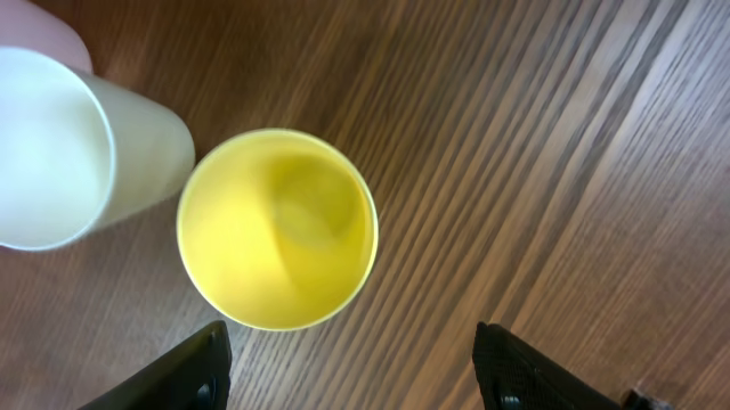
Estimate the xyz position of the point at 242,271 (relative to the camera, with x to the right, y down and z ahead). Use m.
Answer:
(-0.054, 0.031, 0.166)

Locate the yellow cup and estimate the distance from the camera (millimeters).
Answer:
(277, 228), 210 millimeters

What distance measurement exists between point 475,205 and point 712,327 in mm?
156

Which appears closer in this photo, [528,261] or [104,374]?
[528,261]

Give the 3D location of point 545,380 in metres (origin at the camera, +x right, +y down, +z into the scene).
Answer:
(0.032, 0.031, 0.063)

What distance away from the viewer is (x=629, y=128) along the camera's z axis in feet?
0.659

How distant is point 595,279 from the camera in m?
0.214

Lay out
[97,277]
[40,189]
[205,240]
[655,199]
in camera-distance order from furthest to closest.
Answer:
[97,277], [655,199], [40,189], [205,240]

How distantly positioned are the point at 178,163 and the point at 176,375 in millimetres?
155

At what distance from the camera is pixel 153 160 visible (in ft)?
0.545

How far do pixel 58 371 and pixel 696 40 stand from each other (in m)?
0.432

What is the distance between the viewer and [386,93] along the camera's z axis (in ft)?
0.678

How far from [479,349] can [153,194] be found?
0.526ft

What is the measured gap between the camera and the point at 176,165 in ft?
0.636

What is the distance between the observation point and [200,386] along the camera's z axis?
7.6 cm

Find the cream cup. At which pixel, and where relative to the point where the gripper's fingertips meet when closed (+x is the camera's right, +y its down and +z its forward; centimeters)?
(69, 148), offset (-15.7, -6.5, 10.2)

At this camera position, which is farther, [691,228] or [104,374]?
[104,374]

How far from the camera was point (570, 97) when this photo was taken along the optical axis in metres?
0.200

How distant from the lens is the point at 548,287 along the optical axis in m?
0.217
